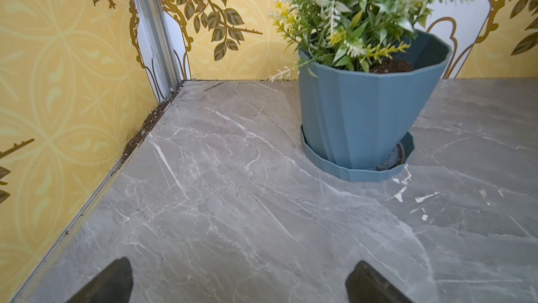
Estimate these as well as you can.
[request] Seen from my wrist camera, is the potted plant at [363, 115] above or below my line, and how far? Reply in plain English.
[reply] 0.6 in up relative to the gripper axis.
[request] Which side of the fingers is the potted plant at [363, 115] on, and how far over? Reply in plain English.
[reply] That's 4.6 in to the right.
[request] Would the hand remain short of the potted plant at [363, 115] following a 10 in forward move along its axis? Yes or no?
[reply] no
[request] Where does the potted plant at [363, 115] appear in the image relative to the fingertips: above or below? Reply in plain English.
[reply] In the image, the potted plant at [363, 115] is above the fingertips.
